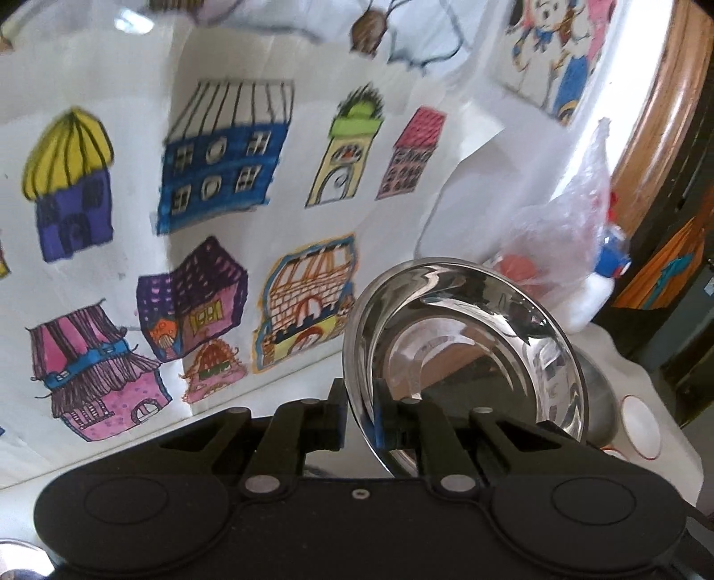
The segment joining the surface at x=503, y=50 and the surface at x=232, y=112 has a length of 18.3 centimeters.
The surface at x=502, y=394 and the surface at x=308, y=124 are 17.8 centimeters apart.
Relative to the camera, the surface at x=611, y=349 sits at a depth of 39.6 centimeters.
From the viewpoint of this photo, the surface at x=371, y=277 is 24.7 centimeters away.
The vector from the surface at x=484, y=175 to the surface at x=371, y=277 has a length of 13.4 centimeters.
